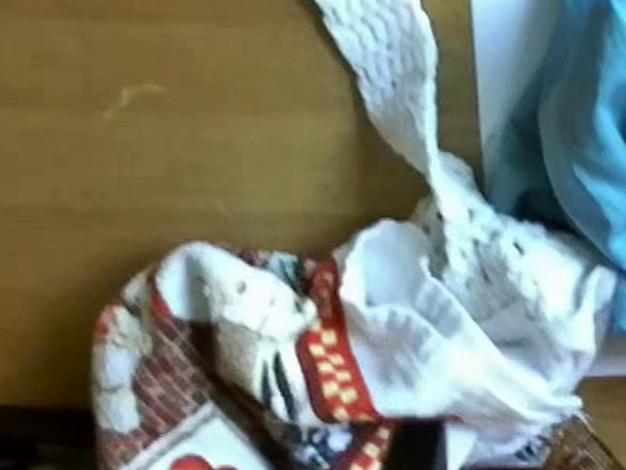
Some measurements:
[INFO] the surface at (436, 210) z distance from camera: 51.7 cm
[INFO] point-to-point distance the surface at (177, 5)–the surface at (137, 14): 2.0 cm
[INFO] d(the surface at (168, 165), the surface at (436, 210)): 13.7 cm
[INFO] camera range to the surface at (137, 14): 55.0 cm
[INFO] camera depth of the surface at (14, 202): 59.8 cm
[INFO] the surface at (168, 165) depth (from camera): 57.4 cm
[INFO] the surface at (242, 435) observed depth: 54.3 cm
